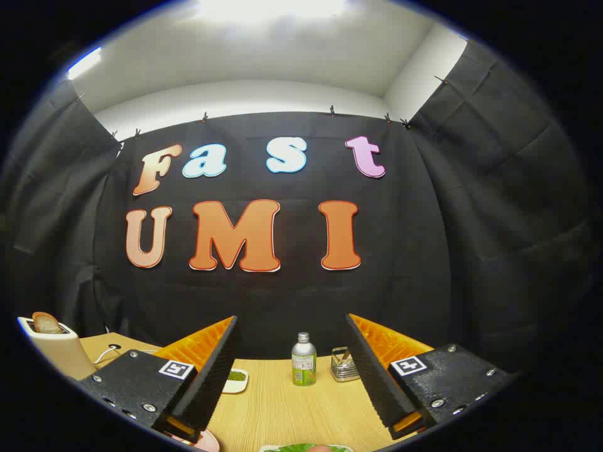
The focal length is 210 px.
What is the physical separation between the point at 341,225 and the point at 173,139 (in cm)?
113.7

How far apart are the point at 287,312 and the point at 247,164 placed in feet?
2.502

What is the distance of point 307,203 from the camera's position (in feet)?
2.777

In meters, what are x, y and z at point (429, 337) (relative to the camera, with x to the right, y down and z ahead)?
(0.557, 0.535, 0.631)

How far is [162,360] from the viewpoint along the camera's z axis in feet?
0.183

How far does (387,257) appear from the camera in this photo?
776 millimetres

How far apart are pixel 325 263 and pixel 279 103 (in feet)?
4.490

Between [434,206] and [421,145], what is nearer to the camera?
[434,206]

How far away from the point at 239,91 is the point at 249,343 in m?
1.988

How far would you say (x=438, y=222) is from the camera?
84.3 centimetres

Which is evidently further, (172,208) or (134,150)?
(134,150)

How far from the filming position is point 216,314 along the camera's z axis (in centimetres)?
67.7

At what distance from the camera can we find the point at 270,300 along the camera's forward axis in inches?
27.64

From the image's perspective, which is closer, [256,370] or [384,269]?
[256,370]

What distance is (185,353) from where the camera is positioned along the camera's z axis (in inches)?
2.93

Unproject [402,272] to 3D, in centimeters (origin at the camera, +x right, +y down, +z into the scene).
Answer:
(41.6, 21.3, 75.1)

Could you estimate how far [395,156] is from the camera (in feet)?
3.232
